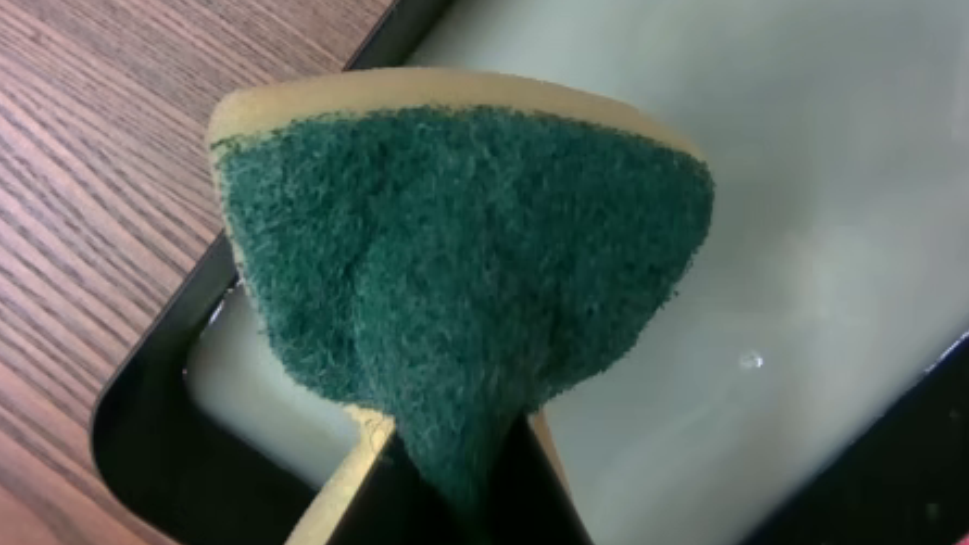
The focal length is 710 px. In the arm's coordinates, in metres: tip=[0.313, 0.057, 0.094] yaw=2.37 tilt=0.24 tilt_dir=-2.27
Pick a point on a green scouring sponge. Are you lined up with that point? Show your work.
Green scouring sponge: at (468, 209)
Going straight down, the gripper lands at: (458, 451)
Gap right in the picture: about 0.001 m
Gap up in the picture: about 0.037 m
Picture right, in the arm's axes = (cos(yaw), sin(yaw)) = (cos(2.37), sin(2.37)) = (-0.717, 0.697)
Picture up, in the arm's axes = (-sin(yaw), cos(yaw)) = (-0.697, -0.717)
Move = gap right * picture right + gap up * picture up = 0.001 * (-0.717, 0.697) + 0.037 * (-0.697, -0.717) = (-0.027, -0.026) m
New position = tip + move = (0.313, 0.057) + (-0.027, -0.026) = (0.286, 0.031) m
Distance to move = sqrt((-0.027)^2 + (-0.026)^2) = 0.037 m
Lined up (within 0.02 m)? 0.037 >= 0.02, so no
